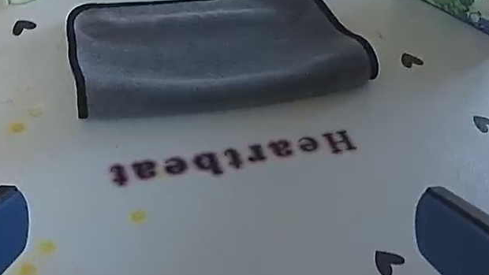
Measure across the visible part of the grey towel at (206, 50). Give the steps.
Real size: about 29.9 cm
Edge pixels: (71, 66), (357, 34)
Apparent size = sqrt((357 - 71)^2 + (66 - 34)^2) = 288 px
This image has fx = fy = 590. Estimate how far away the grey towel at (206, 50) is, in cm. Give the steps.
Distance = focal length * real size / apparent size = 590 * 29.9 / 288 = 61.3 cm
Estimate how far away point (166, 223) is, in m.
0.45
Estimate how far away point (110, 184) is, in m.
0.47
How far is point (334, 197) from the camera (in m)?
0.48
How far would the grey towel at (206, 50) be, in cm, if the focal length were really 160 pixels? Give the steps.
Distance = focal length * real size / apparent size = 160 * 29.9 / 288 = 16.6 cm
